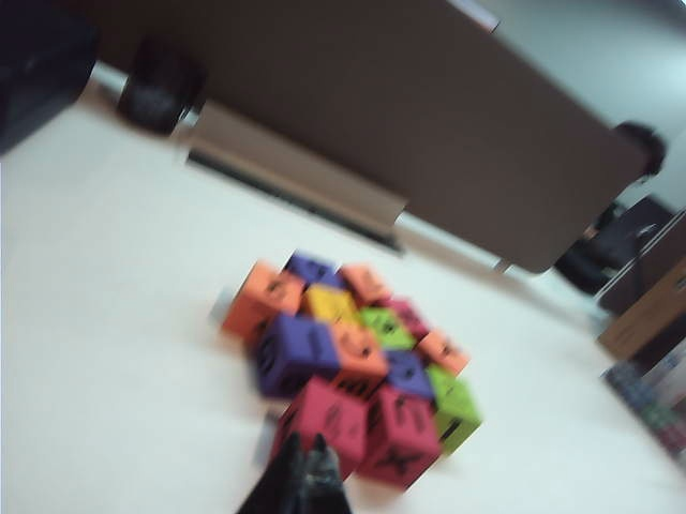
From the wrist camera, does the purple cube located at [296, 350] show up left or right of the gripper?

Left for the purple cube located at [296, 350].

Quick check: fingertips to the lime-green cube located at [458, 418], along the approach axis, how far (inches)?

It's 10.1 inches.

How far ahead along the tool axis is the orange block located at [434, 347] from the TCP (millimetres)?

336 millimetres along the approach axis.

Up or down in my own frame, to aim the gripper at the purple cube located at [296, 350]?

For pointing at the purple cube located at [296, 350], the required vertical shift in the tool frame is down.

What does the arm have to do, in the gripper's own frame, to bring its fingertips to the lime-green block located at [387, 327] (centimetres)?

Move the gripper 4.2 centimetres to the right, 21.9 centimetres down and 33.0 centimetres forward.

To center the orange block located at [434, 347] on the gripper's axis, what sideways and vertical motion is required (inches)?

The sideways and vertical offset from the gripper's axis to the orange block located at [434, 347] is 3.6 inches to the right and 9.8 inches down.

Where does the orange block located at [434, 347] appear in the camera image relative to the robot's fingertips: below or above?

In the camera image, the orange block located at [434, 347] is above the robot's fingertips.

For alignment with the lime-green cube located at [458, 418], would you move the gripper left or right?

Easy: right.

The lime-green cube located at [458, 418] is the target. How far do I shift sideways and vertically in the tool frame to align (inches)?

The in-plane displacement from the gripper axis to the lime-green cube located at [458, 418] amounts to 4.1 inches to the right and 10.5 inches down.

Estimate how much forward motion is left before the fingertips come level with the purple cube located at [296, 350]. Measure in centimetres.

About 23.5 centimetres.

